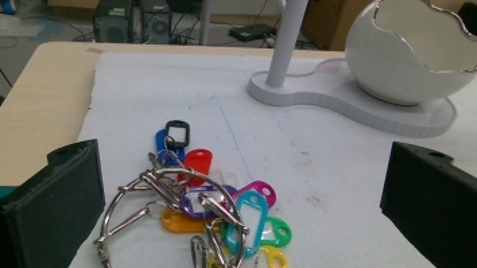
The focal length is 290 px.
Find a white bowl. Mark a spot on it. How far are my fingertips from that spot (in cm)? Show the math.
Where the fingertips would meet: pixel (238, 155), depth: about 11.4 cm
White bowl: pixel (415, 57), depth: about 28.1 cm
Ahead = object depth - fingertip depth = 28.1 - 11.4 = 16.7 cm
Right of the fingertips: about 18.7 cm
Down from the fingertips: about -8.4 cm
Total distance = sqrt(ahead^2 + right^2 + down^2) = sqrt(16.7^2 + 18.7^2 + (-8.4)^2) = 26.4 cm
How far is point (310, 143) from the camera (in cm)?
28.2
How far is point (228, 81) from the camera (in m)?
0.362
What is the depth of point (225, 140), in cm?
27.0
